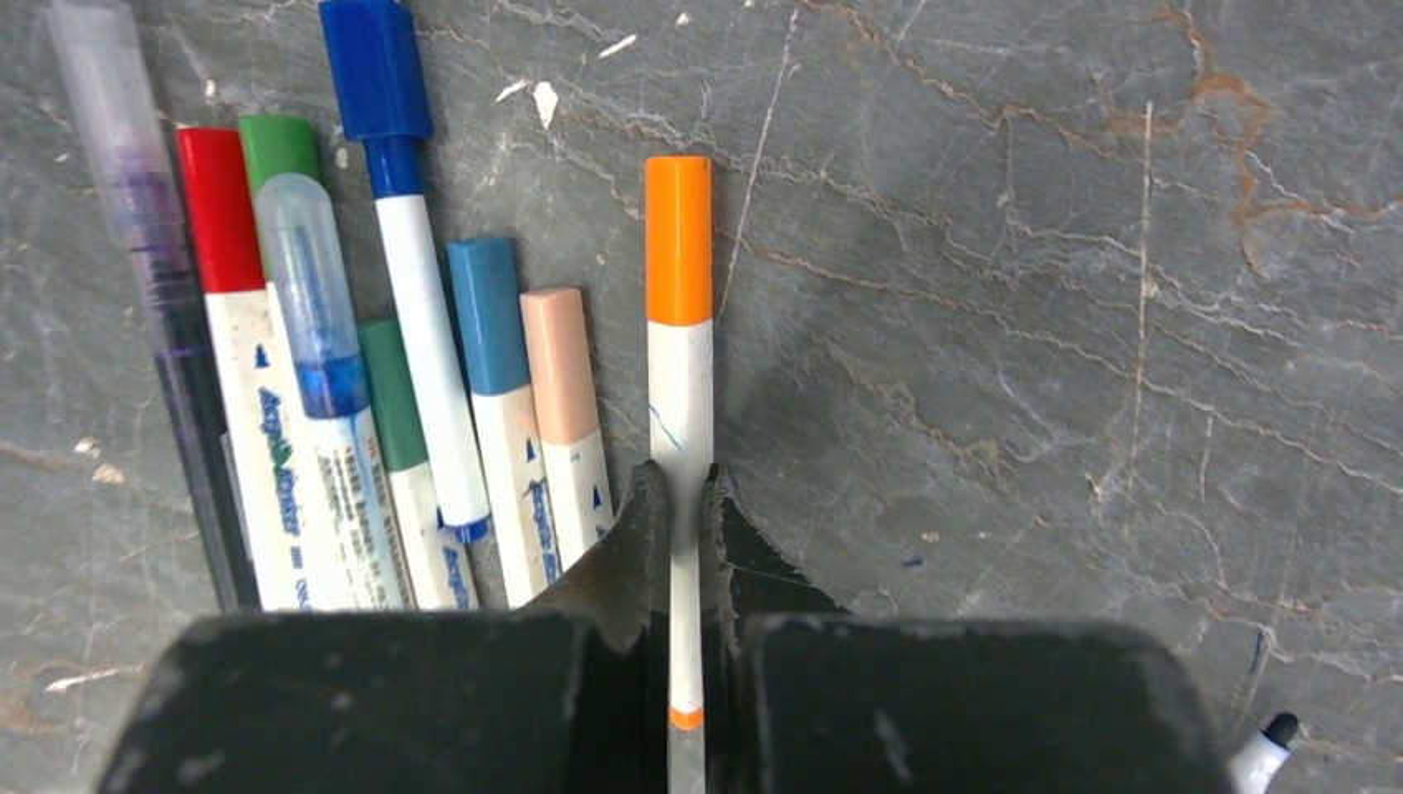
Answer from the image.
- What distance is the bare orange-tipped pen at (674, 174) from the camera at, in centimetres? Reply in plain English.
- The bare orange-tipped pen at (674, 174) is at a depth of 12.5 cm.
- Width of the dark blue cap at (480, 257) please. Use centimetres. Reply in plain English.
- The dark blue cap at (480, 257) is roughly 1.2 cm across.
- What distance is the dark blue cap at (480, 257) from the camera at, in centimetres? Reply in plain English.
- The dark blue cap at (480, 257) has a depth from the camera of 13.7 cm.
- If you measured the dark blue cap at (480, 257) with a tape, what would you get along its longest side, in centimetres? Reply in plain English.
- In the real world, the longest dimension of the dark blue cap at (480, 257) is about 3.0 cm.
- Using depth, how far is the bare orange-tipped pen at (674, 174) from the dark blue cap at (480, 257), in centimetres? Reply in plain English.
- The estimated distance from the dark blue cap at (480, 257) to the bare orange-tipped pen at (674, 174) is 4.1 cm.
